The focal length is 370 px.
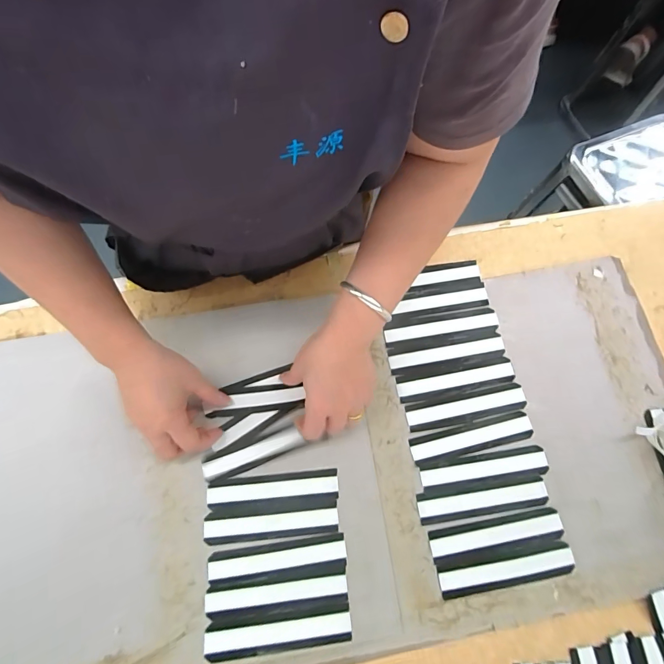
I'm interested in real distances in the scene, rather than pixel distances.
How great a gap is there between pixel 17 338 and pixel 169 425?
263 mm

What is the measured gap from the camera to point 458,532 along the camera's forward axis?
15.62 inches

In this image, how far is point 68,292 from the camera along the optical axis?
317 mm

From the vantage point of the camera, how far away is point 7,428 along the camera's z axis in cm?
43.3

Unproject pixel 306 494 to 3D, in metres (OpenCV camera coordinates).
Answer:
(-0.027, 0.178, 0.410)

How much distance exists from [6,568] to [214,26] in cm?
52.3

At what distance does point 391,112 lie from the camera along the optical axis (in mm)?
190

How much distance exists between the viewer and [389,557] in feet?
1.260

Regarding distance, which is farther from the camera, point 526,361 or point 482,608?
point 526,361

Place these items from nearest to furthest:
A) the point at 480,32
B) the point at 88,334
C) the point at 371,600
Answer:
the point at 480,32 < the point at 88,334 < the point at 371,600

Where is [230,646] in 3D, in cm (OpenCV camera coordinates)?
(-9.6, 29.9, 35.8)

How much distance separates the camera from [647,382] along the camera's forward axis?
0.438 meters

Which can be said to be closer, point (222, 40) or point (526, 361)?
point (222, 40)

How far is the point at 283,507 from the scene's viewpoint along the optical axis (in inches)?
16.04

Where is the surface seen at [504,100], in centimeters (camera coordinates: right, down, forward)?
(11.0, -14.7, 23.6)

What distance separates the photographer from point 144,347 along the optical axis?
1.165 ft

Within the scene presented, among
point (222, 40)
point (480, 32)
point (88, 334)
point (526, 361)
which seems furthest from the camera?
point (526, 361)

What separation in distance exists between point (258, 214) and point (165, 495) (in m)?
0.318

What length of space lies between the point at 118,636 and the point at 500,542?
1.271 feet

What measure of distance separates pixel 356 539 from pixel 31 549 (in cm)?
34.3

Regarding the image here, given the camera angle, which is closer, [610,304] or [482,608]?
[482,608]

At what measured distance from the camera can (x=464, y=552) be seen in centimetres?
38.9

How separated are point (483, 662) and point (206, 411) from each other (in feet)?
1.220
